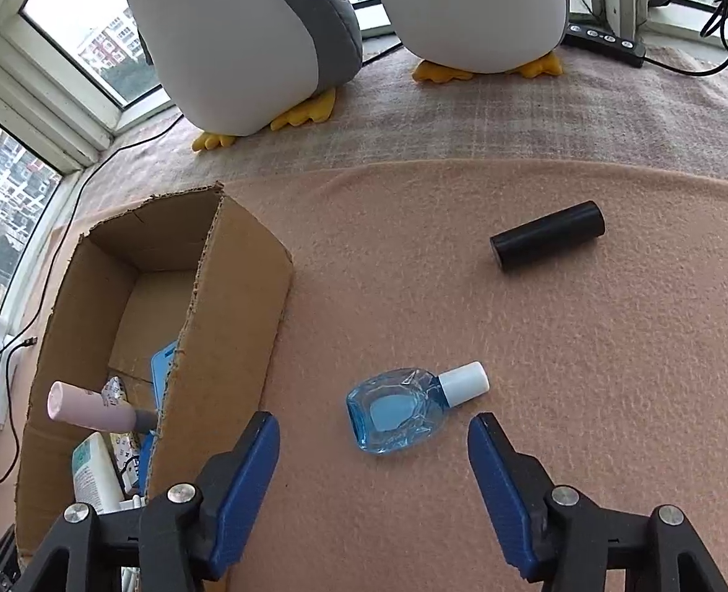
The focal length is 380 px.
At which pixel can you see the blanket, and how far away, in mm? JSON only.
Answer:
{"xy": [648, 385], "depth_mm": 117}

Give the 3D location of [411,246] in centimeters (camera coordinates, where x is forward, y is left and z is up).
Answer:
(18.6, -2.3, 2.4)

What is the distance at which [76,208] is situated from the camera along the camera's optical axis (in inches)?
17.79

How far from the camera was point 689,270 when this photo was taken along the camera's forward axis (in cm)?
12.5

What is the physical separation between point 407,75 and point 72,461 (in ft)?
1.204

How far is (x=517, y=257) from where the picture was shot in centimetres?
15.2

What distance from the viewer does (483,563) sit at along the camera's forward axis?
0.374 feet

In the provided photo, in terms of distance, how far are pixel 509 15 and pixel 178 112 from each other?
1.336 feet

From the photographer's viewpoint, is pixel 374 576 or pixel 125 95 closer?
pixel 374 576

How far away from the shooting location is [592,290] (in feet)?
0.466

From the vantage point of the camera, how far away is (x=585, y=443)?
0.392 feet

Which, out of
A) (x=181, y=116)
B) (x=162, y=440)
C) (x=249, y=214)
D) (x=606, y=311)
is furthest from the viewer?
(x=181, y=116)

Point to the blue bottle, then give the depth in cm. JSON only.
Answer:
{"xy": [402, 417], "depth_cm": 14.0}

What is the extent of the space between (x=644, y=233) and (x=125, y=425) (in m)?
0.287

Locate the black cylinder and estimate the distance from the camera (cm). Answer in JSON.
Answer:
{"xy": [546, 236], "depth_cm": 14.7}

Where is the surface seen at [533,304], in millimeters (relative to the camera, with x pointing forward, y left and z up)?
(150, -71, -3)

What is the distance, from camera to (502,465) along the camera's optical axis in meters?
0.082

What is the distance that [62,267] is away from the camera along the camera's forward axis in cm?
38.3

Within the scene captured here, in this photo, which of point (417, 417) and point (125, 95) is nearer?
point (417, 417)
